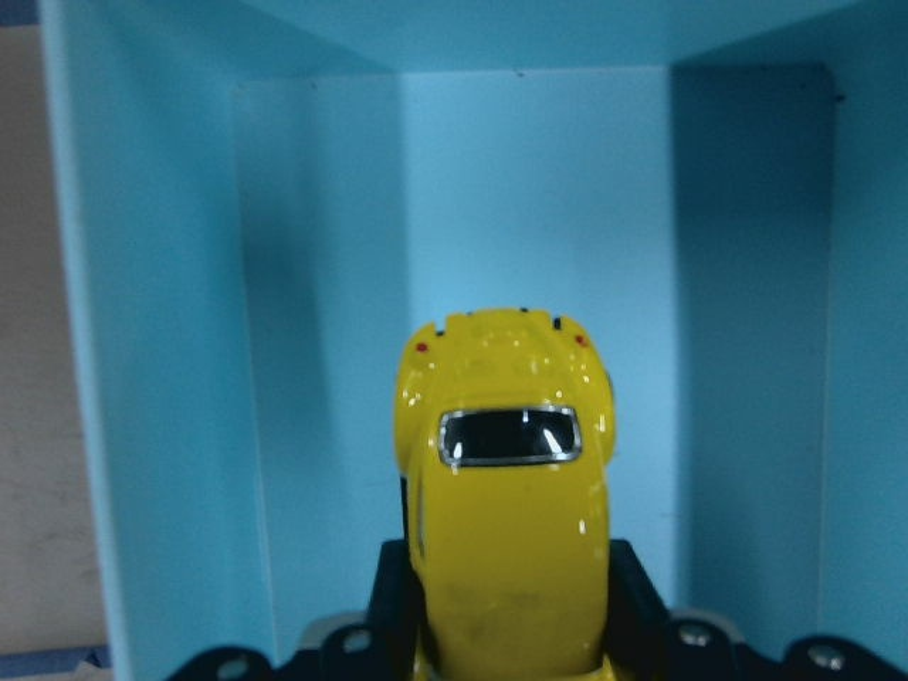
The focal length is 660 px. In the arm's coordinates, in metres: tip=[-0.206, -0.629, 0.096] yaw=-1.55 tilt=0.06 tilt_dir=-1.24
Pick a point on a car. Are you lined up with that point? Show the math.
Car: pixel (505, 400)
Spot straight below the gripper: (506, 582)
Gap right in the image: about -0.003 m
Gap up in the image: about 0.049 m
Image right, in the arm's axes = (cos(yaw), sin(yaw)) = (cos(-1.55), sin(-1.55)) = (0.021, -1.000)
Image up, in the arm's axes = (-sin(yaw), cos(yaw)) = (1.000, 0.021)
Move = gap right * image right + gap up * image up = -0.003 * (0.021, -1.000) + 0.049 * (1.000, 0.021) = (0.049, 0.004) m
Target = tip + move = (-0.206, -0.629) + (0.049, 0.004) = (-0.157, -0.625) m
Length of the move = sqrt(0.049^2 + 0.004^2) = 0.049 m
Lined up (within 0.02 m)? 0.049 >= 0.02, so no
